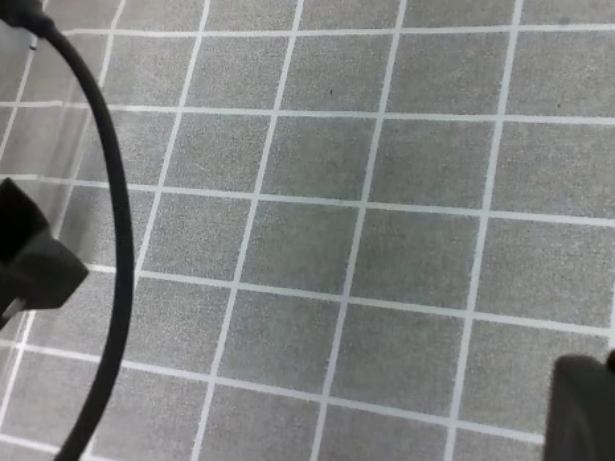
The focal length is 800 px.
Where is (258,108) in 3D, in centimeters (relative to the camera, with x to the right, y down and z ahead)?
(-2.1, -5.1, 33.9)

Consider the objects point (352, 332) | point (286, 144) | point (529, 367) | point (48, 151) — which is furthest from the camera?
point (48, 151)

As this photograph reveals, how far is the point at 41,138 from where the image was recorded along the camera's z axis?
0.379 m

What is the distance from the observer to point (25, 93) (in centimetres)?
39.2

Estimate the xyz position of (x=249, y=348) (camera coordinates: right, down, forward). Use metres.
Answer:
(-0.022, 0.045, 0.306)

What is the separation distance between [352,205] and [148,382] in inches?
4.20

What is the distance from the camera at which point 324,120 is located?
12.82 inches

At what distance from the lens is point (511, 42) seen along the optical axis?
307mm

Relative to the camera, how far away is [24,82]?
0.395m

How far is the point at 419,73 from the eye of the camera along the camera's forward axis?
0.317m

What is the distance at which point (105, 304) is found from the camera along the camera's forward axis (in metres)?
0.337

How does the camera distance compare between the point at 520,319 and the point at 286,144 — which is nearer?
the point at 520,319

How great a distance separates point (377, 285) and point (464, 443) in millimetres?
63

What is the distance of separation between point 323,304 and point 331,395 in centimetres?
3.4

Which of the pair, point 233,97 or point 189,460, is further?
point 233,97

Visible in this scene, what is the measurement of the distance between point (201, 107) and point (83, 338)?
4.36 inches

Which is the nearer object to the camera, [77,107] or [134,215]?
[134,215]

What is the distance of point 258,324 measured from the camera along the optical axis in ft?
1.010

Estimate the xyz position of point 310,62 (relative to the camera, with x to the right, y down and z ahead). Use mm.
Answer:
(1, -70, 337)

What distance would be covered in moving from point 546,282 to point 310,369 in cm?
8.9

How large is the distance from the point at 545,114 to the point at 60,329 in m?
0.214

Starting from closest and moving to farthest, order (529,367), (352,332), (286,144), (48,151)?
1. (529,367)
2. (352,332)
3. (286,144)
4. (48,151)

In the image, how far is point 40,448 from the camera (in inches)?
12.82
